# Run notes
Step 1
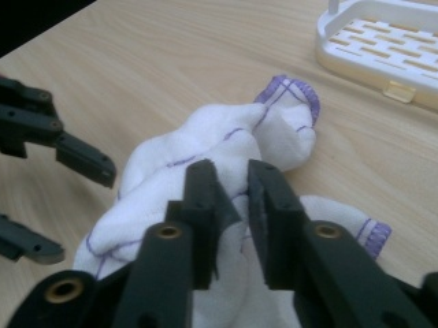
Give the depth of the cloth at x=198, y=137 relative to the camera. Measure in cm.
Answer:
13.7 cm
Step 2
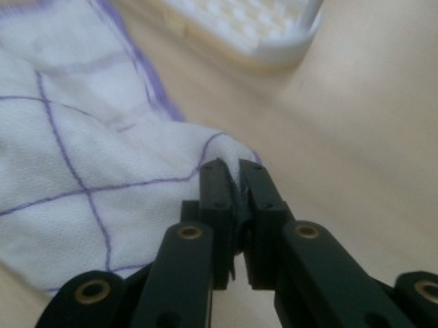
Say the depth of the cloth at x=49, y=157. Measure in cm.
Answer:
11.7 cm
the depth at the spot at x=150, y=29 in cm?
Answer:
18.8 cm
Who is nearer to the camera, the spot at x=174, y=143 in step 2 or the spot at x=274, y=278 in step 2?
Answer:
the spot at x=274, y=278 in step 2
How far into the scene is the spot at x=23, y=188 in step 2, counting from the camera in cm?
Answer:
11.3 cm
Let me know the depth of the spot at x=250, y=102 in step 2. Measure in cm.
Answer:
17.2 cm
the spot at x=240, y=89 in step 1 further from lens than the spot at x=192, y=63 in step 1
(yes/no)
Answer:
no
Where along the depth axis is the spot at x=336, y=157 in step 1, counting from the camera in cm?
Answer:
18.8 cm
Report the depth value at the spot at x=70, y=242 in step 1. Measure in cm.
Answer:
19.3 cm
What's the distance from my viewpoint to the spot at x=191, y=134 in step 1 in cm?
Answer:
14.1 cm
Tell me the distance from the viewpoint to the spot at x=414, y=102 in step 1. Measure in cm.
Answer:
20.0 cm
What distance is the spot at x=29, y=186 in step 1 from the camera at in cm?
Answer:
23.6 cm
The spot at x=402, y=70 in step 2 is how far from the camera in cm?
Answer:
19.3 cm
